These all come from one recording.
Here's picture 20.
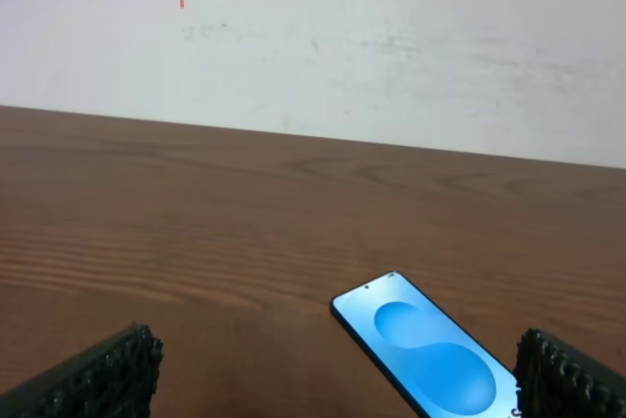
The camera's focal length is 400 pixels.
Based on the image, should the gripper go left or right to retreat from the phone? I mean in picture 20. left
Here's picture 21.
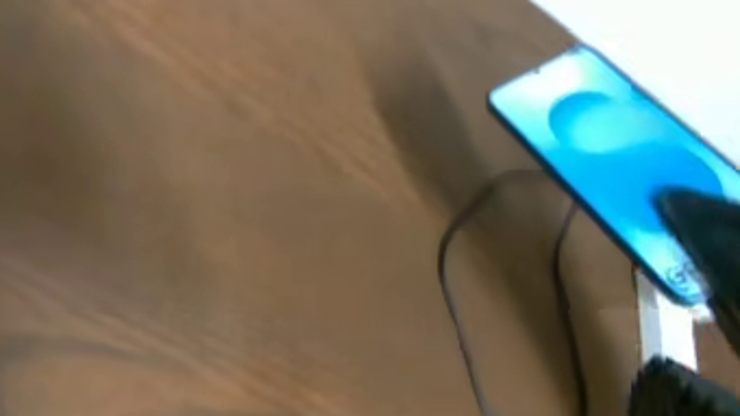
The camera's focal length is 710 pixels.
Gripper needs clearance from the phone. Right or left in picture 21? left
